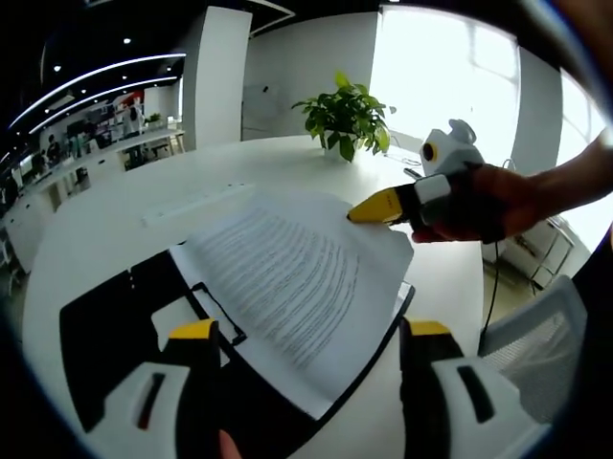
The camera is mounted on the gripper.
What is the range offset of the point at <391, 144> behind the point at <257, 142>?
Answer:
Around 1.01 meters, I think.
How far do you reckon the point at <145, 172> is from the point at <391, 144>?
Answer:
Close to 2.31 meters.
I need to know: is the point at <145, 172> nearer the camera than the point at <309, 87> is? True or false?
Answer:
true
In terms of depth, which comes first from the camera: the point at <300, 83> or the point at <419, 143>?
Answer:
The nearer one is the point at <419, 143>.
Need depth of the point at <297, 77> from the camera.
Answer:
Approximately 2.32 meters.
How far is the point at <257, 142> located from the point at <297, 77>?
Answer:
Approximately 2.13 meters.
